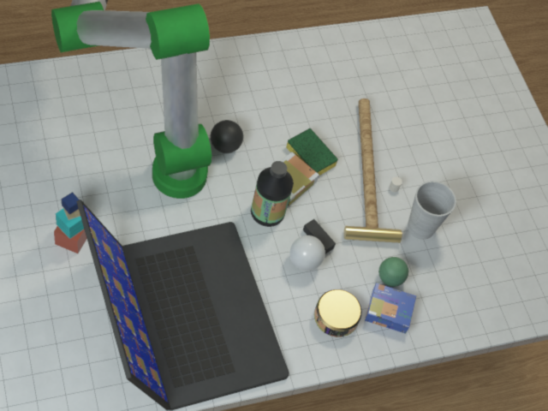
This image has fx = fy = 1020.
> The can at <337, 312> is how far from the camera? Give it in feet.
6.1
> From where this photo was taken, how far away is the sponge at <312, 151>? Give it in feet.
6.7
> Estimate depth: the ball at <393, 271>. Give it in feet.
6.2
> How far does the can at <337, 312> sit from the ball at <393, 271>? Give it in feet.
0.4
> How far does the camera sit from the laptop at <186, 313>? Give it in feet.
6.0
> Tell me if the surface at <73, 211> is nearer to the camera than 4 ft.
nope
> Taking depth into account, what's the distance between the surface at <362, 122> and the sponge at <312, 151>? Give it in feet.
0.5
